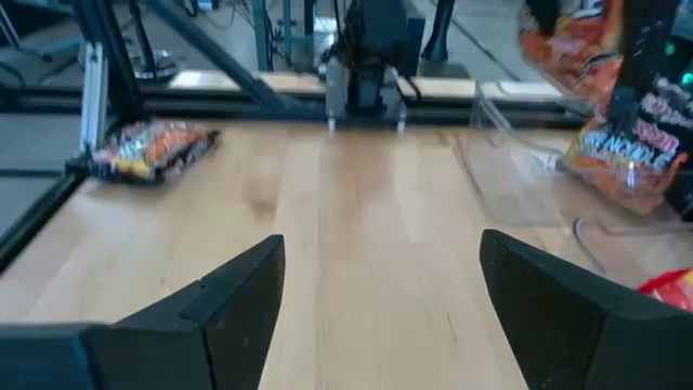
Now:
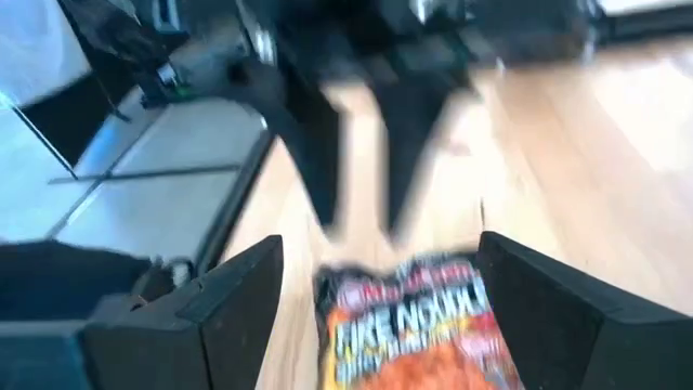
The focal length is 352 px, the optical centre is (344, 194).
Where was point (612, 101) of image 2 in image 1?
[402, 174]
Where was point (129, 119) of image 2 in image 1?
out of view
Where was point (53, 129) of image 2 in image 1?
out of view
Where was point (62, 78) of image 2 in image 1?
out of view
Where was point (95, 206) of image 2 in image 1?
out of view
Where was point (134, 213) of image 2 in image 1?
out of view
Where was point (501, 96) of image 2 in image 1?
[320, 158]
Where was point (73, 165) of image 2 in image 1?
out of view
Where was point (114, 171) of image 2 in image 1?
out of view
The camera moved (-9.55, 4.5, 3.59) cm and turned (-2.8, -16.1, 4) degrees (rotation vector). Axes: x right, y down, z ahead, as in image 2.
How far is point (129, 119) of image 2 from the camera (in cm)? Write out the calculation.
In image 1: out of view, so can't triangulate
Depth ~ 251.0 cm
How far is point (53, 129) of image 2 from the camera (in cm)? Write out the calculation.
In image 1: out of view, so can't triangulate
Depth ~ 193.3 cm
